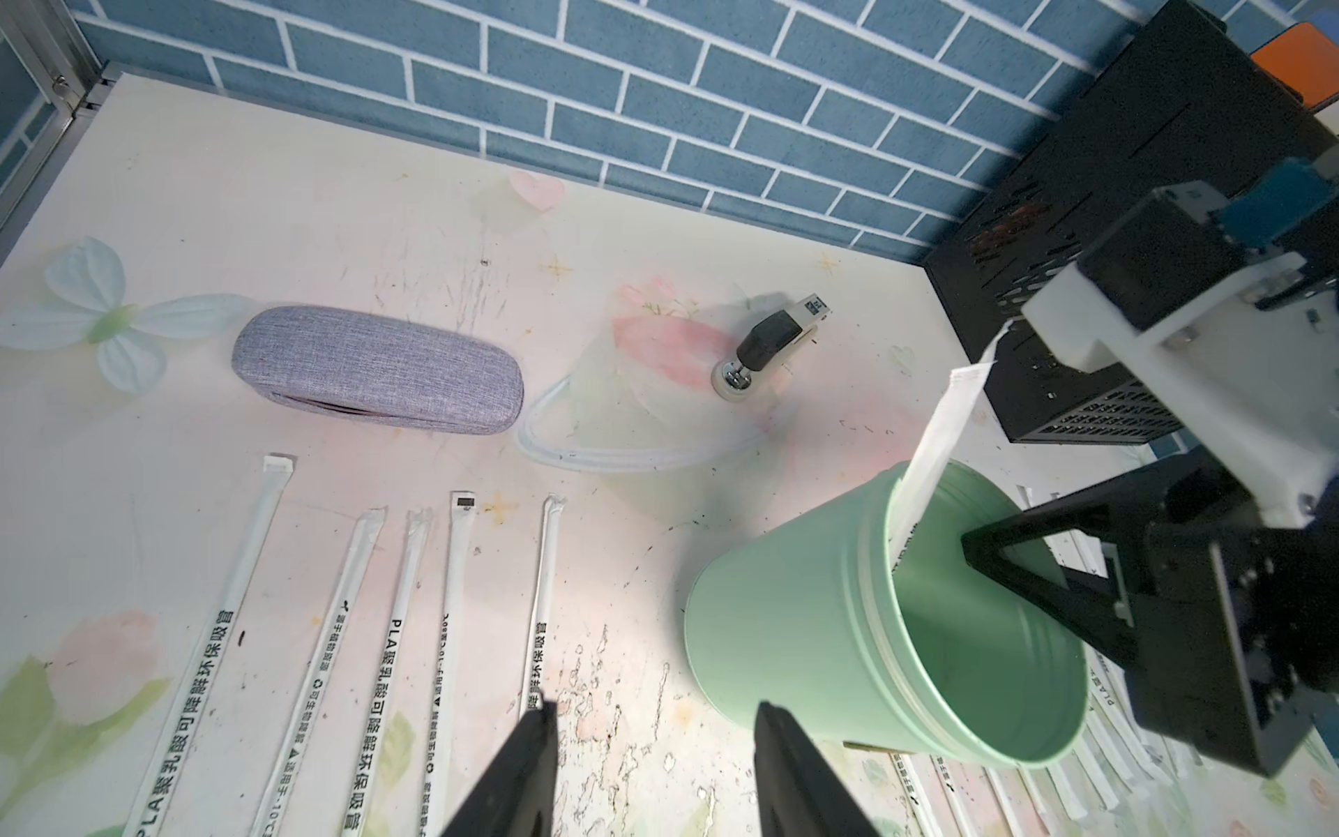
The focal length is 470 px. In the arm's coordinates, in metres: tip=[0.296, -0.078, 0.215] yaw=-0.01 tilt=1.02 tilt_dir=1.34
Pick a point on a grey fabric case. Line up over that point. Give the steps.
Grey fabric case: pixel (332, 361)
Spot straight below the gripper: (533, 724)
Offset right in the image ≈ -0.143 m
Offset up in the image ≈ 0.176 m
Image right, in the arm's axes = (cos(yaw), sin(yaw)) = (cos(-0.01), sin(-0.01)) = (1.000, -0.010)
Image up, in the arm's axes = (-sin(yaw), cos(yaw)) = (0.010, 1.000)
Move = offset right · image right + offset up · image up = -0.143 · (1.000, -0.010) + 0.176 · (0.010, 1.000) = (-0.141, 0.177) m
New position = tip + move = (0.296, -0.078) + (-0.141, 0.177) = (0.155, 0.099) m
Distance to move = √((-0.141)² + 0.177²) = 0.226 m
Lined up already (within 0.02 m)? 0.226 ≥ 0.02, so no
